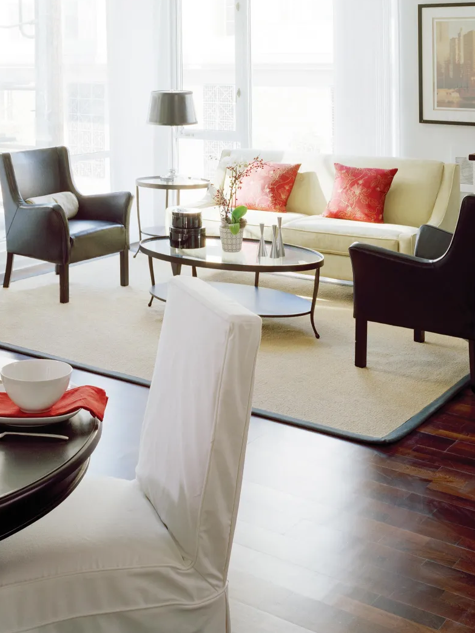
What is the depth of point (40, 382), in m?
1.84
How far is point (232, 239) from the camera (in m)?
5.40
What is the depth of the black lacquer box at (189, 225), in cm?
557.8
